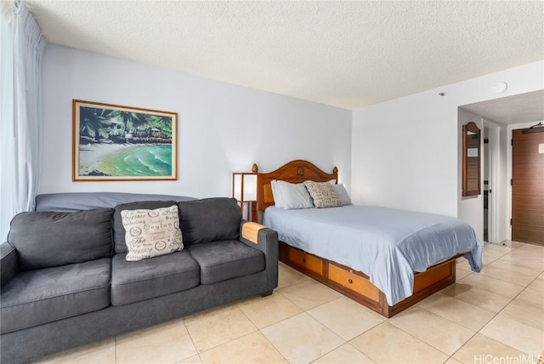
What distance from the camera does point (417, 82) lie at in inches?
135

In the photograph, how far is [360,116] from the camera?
4754 mm

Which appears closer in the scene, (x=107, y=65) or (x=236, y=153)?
(x=107, y=65)

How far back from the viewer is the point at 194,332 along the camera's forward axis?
1912mm

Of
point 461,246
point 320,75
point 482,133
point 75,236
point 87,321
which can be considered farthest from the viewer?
point 482,133

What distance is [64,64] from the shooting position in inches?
99.3

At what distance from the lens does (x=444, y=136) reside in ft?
11.6

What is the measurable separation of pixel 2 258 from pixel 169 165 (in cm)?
166

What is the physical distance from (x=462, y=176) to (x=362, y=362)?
305cm

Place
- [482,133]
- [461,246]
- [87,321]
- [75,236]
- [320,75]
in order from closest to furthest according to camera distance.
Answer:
[87,321]
[75,236]
[461,246]
[320,75]
[482,133]

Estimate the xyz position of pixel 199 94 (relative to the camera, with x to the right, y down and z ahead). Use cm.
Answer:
(-94, -113, 326)

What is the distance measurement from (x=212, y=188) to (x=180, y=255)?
133 cm

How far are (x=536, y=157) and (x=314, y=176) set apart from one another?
3.69 metres

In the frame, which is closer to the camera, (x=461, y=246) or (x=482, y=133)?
(x=461, y=246)

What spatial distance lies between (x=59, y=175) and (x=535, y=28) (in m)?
4.55

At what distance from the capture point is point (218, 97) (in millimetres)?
3410

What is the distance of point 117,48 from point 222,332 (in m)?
2.85

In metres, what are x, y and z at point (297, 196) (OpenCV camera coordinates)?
(0.35, 0.21, 3.52)

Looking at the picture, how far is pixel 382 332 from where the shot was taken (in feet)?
6.29

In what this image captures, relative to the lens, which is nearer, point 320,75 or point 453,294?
point 453,294

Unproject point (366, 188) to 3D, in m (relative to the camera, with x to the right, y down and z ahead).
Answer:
(1.76, 0.12, 4.65)

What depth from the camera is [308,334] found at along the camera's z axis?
189 centimetres

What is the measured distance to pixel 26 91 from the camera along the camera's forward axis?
2.04 m
